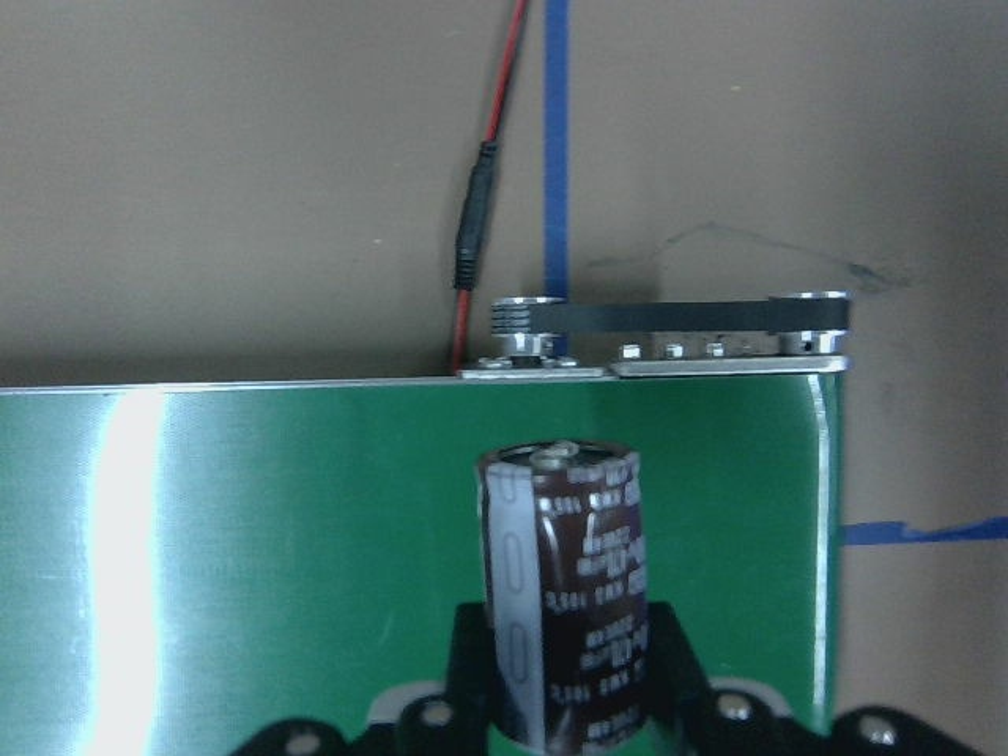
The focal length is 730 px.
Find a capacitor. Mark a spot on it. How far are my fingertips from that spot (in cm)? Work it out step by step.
Where the fingertips would meet: pixel (562, 646), depth ≈ 16.0 cm
Capacitor: pixel (564, 566), depth ≈ 12.9 cm
Forward = object depth - fingertip depth = 12.9 - 16.0 = -3.1 cm
Right of the fingertips ≈ -0.2 cm
Down from the fingertips ≈ -2.6 cm
Distance = √(forward² + right² + down²) = √((-3.1)² + (-0.2)² + (-2.6)²) = 4.1 cm
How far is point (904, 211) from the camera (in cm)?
31.4
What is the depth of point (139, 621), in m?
0.23
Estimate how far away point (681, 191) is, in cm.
30.6
